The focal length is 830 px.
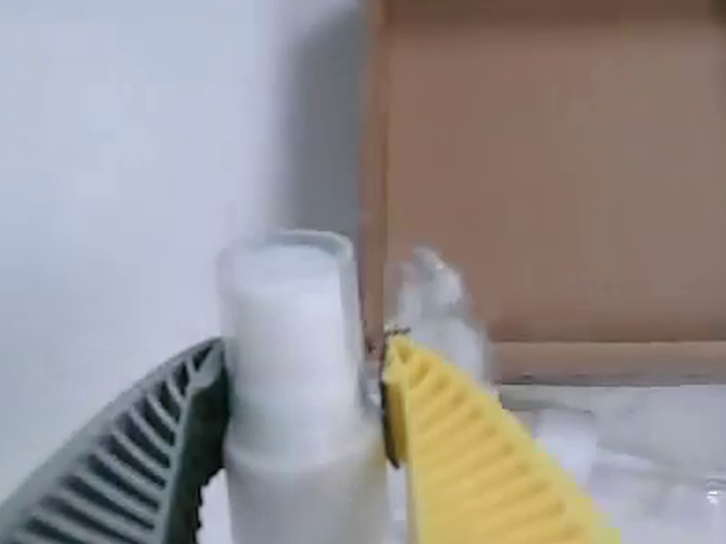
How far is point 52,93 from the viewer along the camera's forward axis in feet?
1.041

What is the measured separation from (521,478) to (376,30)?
21.1cm

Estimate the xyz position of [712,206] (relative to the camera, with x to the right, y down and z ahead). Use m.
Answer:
(0.115, -0.022, 0.282)

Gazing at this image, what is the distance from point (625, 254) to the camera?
0.281 meters

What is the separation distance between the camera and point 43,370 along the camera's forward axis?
0.286m

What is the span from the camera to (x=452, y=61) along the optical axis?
30.9cm

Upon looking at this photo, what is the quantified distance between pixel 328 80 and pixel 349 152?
0.030 meters

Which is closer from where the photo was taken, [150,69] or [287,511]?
[287,511]

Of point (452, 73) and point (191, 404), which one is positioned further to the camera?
point (452, 73)

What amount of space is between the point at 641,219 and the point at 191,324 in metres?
0.156

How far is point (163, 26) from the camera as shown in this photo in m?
0.320

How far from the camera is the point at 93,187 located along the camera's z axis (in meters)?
0.305

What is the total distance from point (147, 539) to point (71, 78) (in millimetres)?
268

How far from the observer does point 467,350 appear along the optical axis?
27.0 cm

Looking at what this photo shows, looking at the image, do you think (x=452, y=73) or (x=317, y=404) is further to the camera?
(x=452, y=73)

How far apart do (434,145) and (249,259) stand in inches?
7.78

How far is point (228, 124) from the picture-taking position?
12.03 inches

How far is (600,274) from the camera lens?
0.921ft

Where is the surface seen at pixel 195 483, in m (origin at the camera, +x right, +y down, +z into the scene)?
(-0.021, 0.027, 0.106)

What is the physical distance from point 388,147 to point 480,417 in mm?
200

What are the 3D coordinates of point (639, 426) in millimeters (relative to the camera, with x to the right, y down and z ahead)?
(85, 47, 264)
